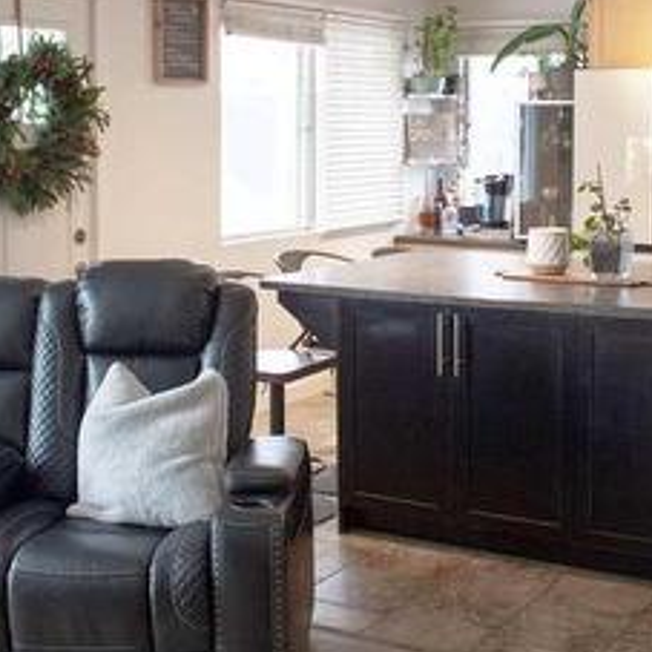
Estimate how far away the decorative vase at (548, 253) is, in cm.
447.3
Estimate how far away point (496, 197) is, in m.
7.430
